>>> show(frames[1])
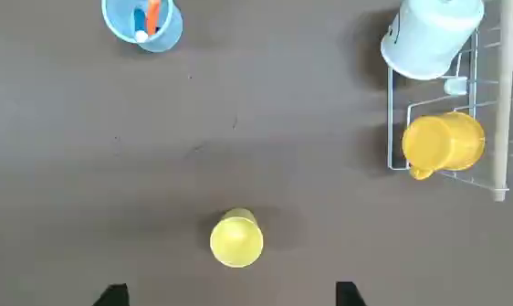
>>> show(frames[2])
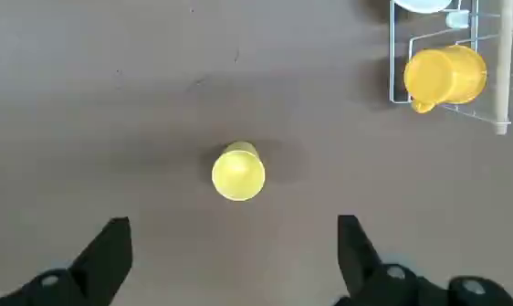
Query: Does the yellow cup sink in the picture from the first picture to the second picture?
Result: no
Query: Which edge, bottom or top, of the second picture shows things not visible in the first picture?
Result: bottom
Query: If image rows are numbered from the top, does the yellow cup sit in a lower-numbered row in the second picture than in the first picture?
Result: yes
